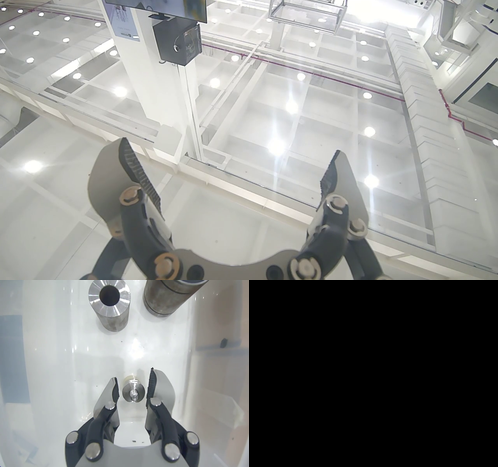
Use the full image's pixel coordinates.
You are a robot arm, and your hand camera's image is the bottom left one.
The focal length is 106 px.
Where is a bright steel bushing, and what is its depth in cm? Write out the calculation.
Pixel: (109, 306)
Endpoints: (95, 312), (130, 292)
Size in pixels = sqrt((130 - 95)**2 + (312 - 292)**2) = 40 px
Actual size ~ 3.7 cm
Distance = focal length * actual size / size in pixels = 106 * 3.7 / 40 = 9.8 cm
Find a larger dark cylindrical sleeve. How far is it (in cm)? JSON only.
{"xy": [174, 289], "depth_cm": 8.6}
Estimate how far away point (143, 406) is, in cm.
16.8
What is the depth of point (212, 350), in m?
0.12
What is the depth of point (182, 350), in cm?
15.9
